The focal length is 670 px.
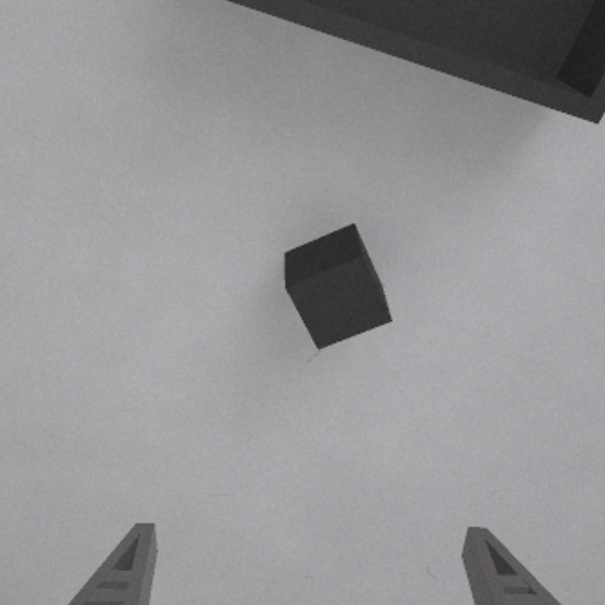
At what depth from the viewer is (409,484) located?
0.314 metres

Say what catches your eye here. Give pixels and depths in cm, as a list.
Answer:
- cube (335, 287): 22.9 cm

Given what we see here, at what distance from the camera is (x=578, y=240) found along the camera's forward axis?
0.255 m

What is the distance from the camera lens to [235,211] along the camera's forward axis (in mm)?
244

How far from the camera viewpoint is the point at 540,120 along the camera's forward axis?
0.760ft

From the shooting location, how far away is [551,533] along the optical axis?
1.091ft
